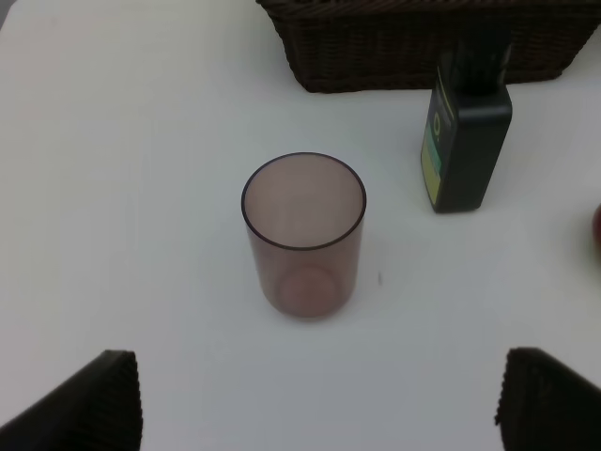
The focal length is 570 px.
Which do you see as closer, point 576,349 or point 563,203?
point 576,349

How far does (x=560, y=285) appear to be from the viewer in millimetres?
408

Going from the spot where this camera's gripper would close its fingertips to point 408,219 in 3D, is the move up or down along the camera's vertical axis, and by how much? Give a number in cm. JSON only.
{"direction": "up", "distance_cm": 3.8}

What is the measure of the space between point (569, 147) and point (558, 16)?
10.7 cm

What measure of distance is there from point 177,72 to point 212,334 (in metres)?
0.271

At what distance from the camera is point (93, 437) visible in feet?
0.324

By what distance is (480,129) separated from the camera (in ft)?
1.194

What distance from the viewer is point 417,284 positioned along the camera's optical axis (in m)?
0.407

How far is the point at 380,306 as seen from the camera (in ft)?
1.300

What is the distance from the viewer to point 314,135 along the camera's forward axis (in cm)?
49.1

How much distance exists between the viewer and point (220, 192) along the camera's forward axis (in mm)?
450

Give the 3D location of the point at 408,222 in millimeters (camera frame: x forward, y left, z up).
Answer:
(439, -79, 5)

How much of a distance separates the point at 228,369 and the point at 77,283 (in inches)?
4.92

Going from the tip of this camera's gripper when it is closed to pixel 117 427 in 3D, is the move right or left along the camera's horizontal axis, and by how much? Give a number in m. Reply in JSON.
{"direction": "left", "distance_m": 0.039}

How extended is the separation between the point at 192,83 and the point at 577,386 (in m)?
0.480

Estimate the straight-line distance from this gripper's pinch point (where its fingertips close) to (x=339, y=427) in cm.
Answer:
24.2

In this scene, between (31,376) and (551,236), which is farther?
(551,236)

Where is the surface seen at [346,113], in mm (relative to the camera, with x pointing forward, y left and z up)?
(508, -37, 103)

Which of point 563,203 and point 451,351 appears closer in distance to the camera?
point 451,351

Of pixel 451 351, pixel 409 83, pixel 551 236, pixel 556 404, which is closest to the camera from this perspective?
pixel 556 404

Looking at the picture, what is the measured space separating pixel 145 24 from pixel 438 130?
1.114ft

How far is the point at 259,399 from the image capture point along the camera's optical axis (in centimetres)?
35.6

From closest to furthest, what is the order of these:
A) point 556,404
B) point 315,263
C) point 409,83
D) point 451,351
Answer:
point 556,404
point 315,263
point 451,351
point 409,83

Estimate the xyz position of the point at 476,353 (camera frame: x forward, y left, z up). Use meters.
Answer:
(0.377, -0.112, -0.082)

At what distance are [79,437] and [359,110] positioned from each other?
44.8cm

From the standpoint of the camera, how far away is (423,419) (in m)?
0.352

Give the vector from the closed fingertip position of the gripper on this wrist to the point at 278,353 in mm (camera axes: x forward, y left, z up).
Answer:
(250, 21, -52)
